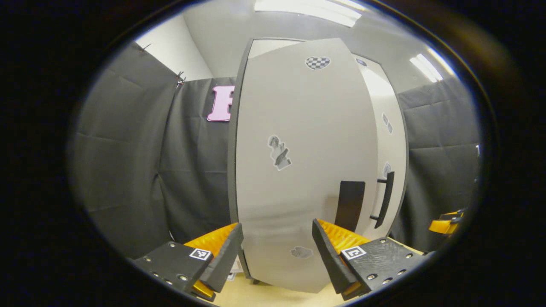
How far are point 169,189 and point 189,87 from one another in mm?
839

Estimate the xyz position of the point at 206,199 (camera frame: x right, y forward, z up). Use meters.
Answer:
(-0.418, 0.731, -0.310)

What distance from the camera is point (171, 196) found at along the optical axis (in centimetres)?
63.5

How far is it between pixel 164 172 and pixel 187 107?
52.3 centimetres

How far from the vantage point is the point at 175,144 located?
27.36 inches

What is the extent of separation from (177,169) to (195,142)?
0.726 ft

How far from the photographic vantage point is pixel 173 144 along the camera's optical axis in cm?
69.1

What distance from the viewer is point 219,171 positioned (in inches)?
31.19

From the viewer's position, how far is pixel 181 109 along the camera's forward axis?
2.386 ft

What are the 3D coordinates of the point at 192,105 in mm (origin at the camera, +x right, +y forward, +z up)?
(-566, 771, 395)

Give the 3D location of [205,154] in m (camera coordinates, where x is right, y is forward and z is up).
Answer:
(-0.424, 0.773, 0.006)

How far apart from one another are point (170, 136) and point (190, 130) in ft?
0.486

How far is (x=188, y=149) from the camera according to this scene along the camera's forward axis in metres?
0.733

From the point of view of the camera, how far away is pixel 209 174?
30.19 inches

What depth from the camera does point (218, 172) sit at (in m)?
0.789

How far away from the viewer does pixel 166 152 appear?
66.3cm
